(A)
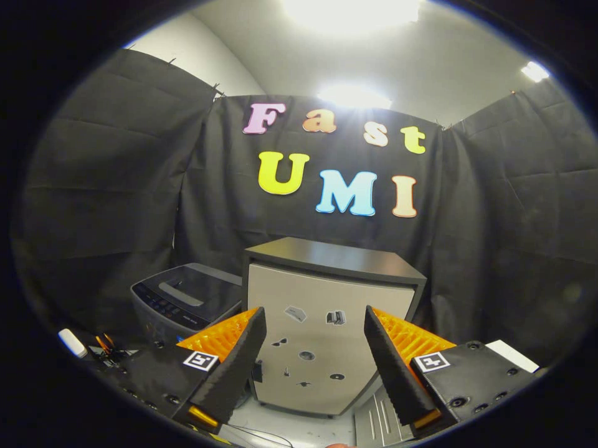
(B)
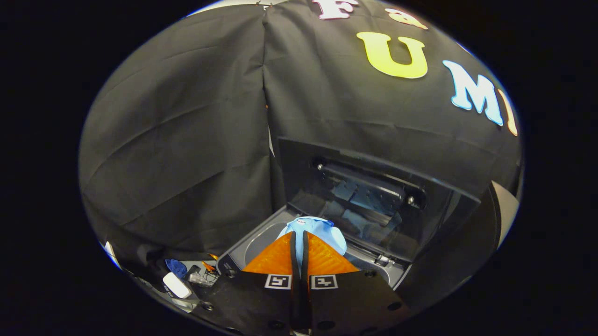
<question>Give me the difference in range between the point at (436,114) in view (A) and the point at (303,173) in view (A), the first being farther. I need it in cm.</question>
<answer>It's 72.9 cm deeper.</answer>
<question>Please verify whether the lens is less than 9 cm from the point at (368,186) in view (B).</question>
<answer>No.</answer>
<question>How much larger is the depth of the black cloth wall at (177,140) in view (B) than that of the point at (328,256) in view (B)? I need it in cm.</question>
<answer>37.1 cm behind.</answer>
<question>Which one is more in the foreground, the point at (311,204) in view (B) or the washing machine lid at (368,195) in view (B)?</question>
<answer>The washing machine lid at (368,195) in view (B) is nearer the lens.</answer>
